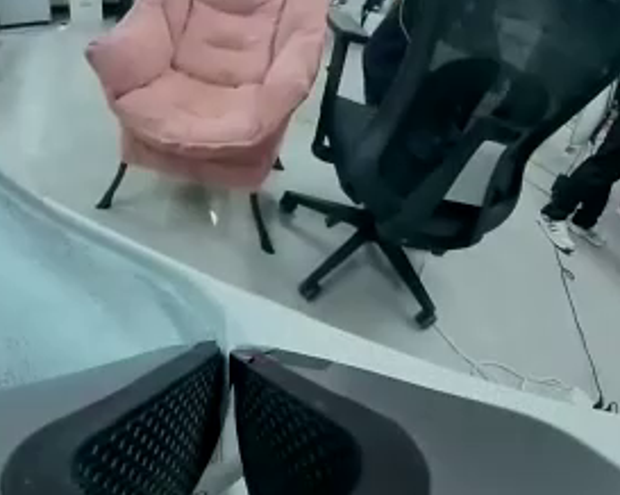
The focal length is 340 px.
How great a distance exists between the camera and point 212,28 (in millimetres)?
1011

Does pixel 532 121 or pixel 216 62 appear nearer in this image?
pixel 532 121

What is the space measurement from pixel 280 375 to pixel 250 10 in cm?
128.2

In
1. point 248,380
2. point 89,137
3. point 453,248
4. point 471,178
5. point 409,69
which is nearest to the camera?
point 248,380

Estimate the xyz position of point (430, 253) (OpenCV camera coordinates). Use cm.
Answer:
(47.3, 2.9, 137.9)

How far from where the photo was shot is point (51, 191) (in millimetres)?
1033

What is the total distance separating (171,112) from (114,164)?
1.804 ft

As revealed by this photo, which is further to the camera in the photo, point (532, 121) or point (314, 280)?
point (314, 280)

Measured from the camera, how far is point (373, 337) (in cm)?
106.7

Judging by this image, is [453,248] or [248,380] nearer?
[248,380]

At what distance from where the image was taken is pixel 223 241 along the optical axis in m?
1.134

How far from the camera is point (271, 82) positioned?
866mm

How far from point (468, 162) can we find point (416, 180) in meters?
0.120

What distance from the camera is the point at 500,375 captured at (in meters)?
1.086

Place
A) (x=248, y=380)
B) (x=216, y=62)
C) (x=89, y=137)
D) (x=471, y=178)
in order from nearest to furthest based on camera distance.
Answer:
(x=248, y=380)
(x=471, y=178)
(x=216, y=62)
(x=89, y=137)

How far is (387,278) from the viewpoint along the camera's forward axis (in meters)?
1.233

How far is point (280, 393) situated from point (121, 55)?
97.2 cm

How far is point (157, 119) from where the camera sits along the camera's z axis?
0.815m

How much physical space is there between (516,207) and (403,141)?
1405 mm

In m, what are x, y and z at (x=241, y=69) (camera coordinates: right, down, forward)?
(-0.215, -0.604, 1.046)

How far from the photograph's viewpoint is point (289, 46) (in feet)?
3.105

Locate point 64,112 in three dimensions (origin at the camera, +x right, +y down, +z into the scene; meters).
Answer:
(-1.222, -0.656, 1.344)

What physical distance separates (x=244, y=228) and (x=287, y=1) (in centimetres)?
83.0
